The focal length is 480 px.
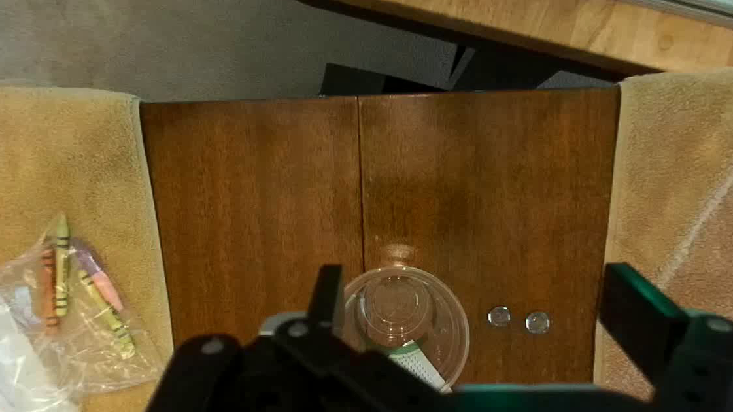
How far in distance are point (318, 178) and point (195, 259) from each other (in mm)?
132

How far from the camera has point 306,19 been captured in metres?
1.18

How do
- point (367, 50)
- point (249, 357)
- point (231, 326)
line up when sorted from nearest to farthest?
1. point (249, 357)
2. point (231, 326)
3. point (367, 50)

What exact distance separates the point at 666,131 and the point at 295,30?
3.186 feet

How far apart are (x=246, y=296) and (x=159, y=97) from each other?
37.71 inches

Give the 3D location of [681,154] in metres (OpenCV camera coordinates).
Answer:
(0.263, -0.044, 0.393)

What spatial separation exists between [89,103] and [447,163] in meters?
0.31

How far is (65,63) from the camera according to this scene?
4.055ft

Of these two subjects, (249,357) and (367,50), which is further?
(367,50)

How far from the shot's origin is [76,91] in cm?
43.2

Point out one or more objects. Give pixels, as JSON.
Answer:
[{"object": "clear cup", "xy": [414, 312]}]

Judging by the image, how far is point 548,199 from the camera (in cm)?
40.6

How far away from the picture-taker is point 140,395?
43.6 centimetres

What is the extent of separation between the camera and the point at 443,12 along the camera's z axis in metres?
0.41

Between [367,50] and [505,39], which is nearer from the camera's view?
[505,39]

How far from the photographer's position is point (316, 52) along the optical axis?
1.19 meters

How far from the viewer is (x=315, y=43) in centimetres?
118.5

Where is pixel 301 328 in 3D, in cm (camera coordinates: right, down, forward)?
(-1.5, 2.9, 11.5)
